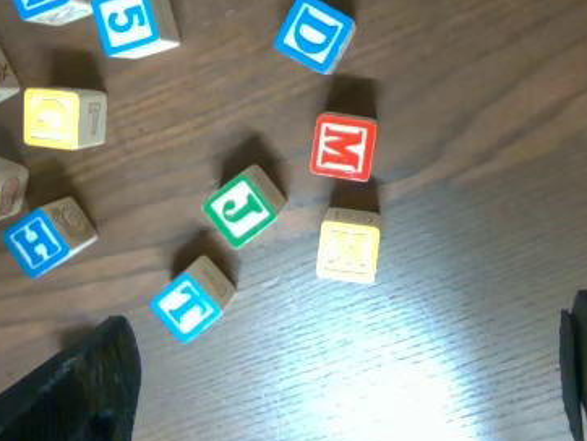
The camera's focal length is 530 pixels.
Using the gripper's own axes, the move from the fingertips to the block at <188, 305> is 8.1 centimeters left, 12.0 centimeters down and 15.2 centimeters forward.
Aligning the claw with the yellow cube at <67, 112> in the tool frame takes 14.3 centimeters left and 2.2 centimeters down.
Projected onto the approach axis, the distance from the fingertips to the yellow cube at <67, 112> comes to 18.7 centimeters.
